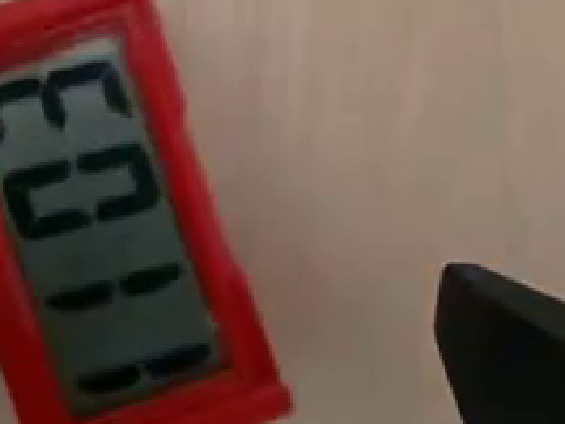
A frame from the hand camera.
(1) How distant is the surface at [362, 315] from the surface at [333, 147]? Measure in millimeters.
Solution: 25
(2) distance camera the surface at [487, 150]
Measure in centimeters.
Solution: 13.5
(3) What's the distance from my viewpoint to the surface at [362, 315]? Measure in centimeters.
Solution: 13.1
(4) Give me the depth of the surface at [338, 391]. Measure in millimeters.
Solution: 131
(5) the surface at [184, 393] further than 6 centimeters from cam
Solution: yes
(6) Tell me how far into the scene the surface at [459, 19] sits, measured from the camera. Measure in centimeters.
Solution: 13.2
